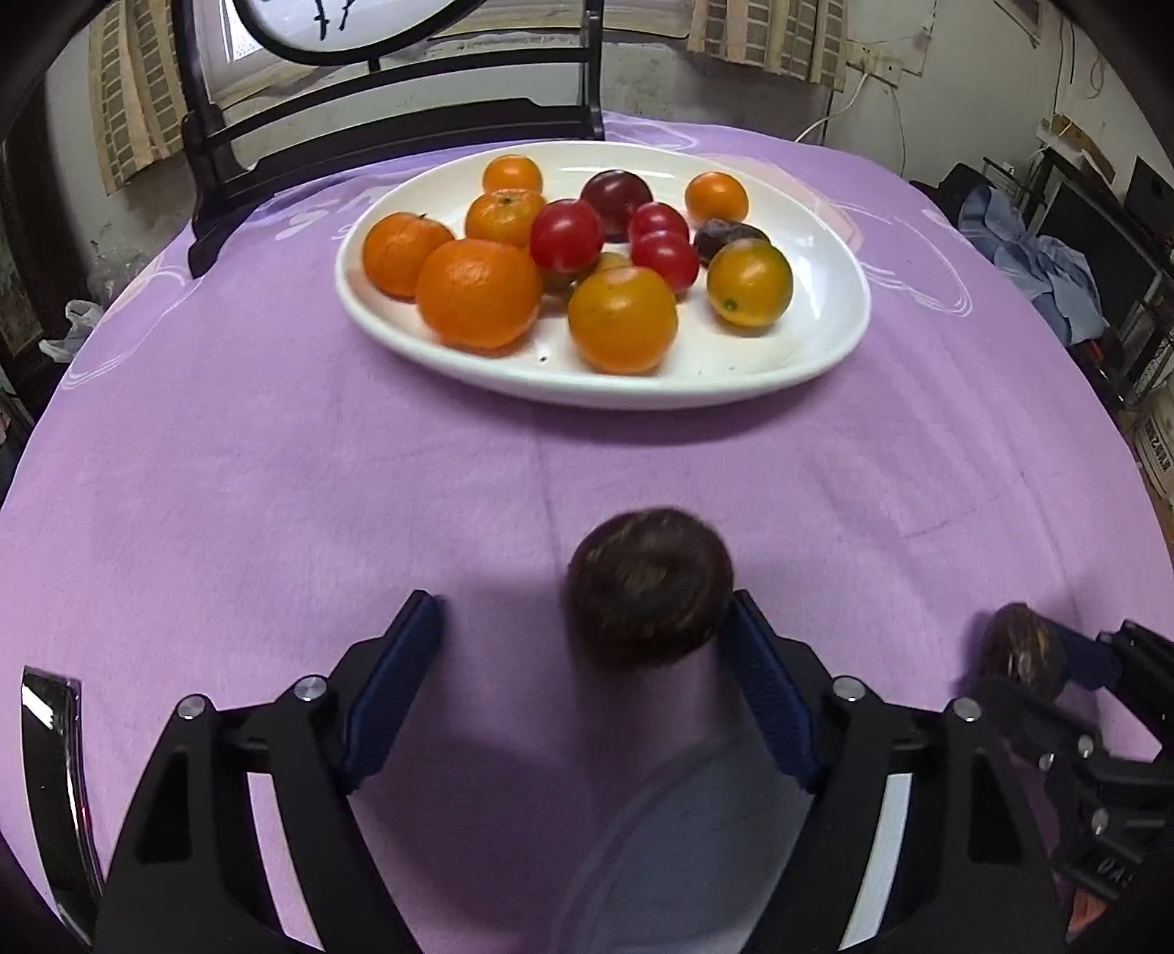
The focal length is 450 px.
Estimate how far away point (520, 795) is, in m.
0.092
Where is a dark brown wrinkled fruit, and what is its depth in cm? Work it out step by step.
Pixel: (650, 577)
Edges: (567, 596), (732, 579)
Size in pixels = √((732 - 567)² + (596 - 579)²) = 166 px
Physical size ≈ 4.2 cm
Depth = focal length · physical size / size in pixels = 450 · 4.2 / 166 = 11.4 cm
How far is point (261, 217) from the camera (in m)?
0.287
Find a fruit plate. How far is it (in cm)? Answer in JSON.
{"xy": [715, 362], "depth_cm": 16.5}
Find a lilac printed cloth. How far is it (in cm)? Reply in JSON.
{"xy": [238, 485], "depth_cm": 13.6}
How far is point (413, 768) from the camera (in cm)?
9.4
